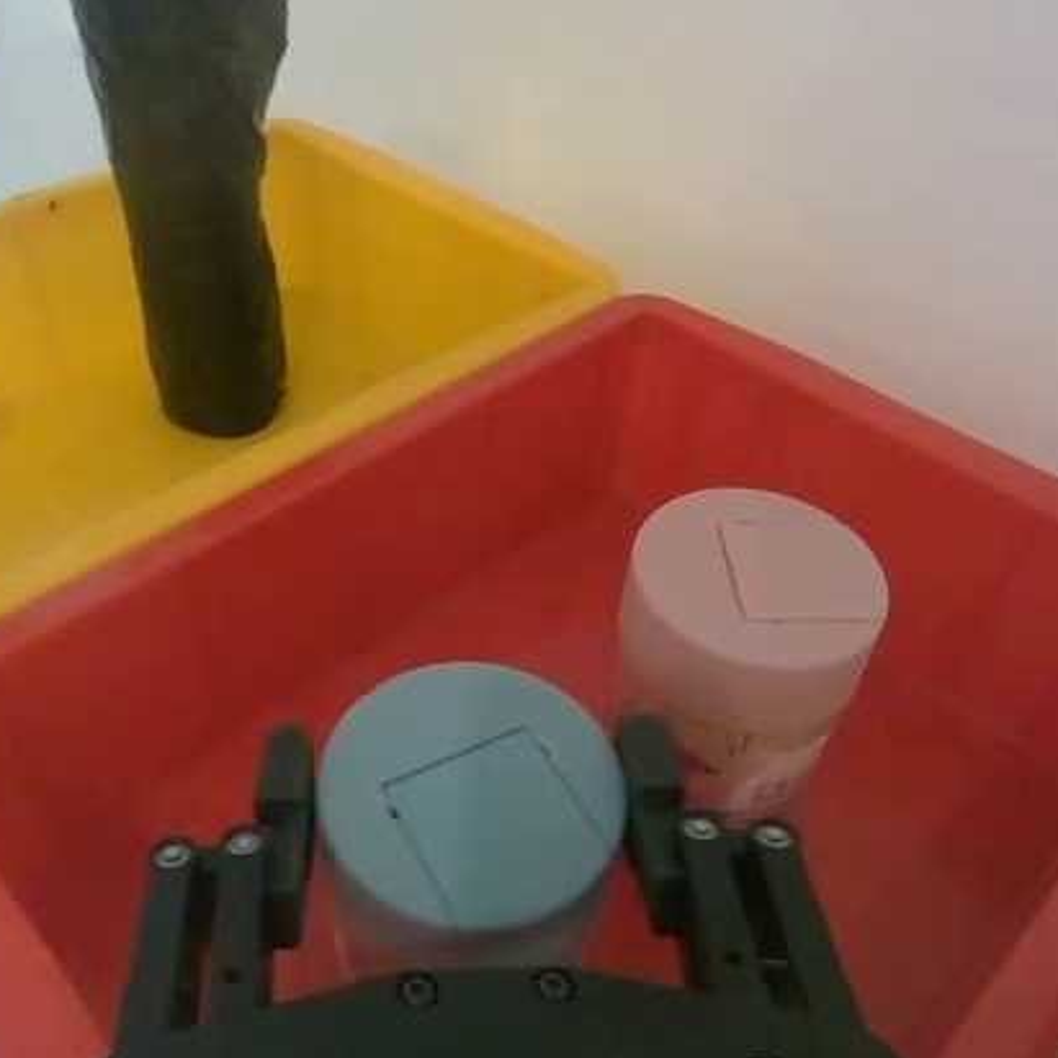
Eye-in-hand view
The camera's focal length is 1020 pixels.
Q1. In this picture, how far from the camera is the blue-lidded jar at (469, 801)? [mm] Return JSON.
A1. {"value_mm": 161}

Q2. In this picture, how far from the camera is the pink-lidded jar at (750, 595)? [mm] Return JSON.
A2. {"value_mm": 192}

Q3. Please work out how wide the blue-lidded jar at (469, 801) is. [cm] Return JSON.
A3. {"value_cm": 4.9}

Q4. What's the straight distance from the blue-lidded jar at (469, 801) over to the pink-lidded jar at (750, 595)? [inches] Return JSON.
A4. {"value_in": 2.8}

